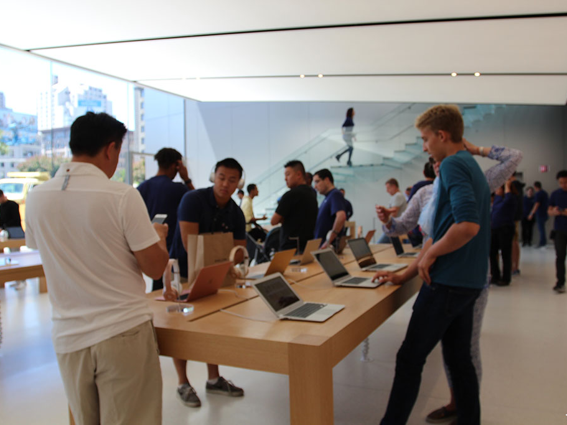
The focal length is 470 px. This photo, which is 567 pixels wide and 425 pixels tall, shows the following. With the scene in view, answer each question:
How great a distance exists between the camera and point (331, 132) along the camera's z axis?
11767 millimetres

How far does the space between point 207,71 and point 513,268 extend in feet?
18.6

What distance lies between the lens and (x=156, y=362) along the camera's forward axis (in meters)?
1.56

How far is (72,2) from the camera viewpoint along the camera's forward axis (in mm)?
4193

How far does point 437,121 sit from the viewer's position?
2.00m

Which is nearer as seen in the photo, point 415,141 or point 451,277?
point 451,277

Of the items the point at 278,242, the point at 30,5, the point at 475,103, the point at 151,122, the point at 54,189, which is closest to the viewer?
the point at 54,189

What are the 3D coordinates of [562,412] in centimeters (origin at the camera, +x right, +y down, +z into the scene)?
(156, 112, 261)

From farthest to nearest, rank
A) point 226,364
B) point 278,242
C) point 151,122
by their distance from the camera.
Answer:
point 151,122
point 278,242
point 226,364

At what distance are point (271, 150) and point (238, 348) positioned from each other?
11.6 meters

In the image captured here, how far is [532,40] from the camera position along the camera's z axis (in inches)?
197

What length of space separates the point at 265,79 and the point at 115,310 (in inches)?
257

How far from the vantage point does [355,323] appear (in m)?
1.84

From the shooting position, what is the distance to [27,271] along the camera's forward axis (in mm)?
3651

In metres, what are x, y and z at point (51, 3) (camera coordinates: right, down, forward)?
(-2.09, -1.88, 4.17)

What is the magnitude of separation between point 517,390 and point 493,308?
2.40m

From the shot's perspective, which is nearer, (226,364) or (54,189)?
(54,189)

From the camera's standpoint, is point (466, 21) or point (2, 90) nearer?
point (466, 21)

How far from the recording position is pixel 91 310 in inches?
55.5

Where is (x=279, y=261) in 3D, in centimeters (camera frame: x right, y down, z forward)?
(-3, 28, 270)

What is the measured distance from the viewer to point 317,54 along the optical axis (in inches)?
231

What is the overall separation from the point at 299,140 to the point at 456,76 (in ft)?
21.0

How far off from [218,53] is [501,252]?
4693 mm
